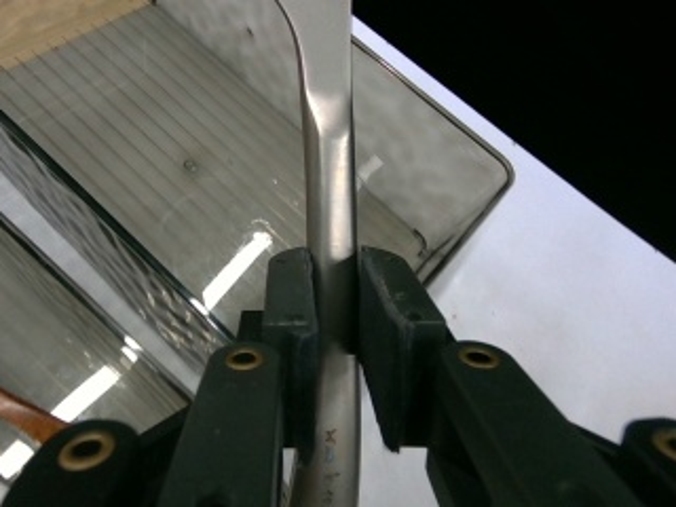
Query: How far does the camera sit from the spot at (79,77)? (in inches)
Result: ~10.0 inches
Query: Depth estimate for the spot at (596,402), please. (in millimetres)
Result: ~275 millimetres
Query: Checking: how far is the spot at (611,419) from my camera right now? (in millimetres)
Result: ~273 millimetres
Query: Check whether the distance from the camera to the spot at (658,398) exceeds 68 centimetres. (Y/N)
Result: N
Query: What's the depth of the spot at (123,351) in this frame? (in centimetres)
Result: ~19.7 centimetres
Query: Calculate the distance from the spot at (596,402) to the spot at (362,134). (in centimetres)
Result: ~20.4 centimetres
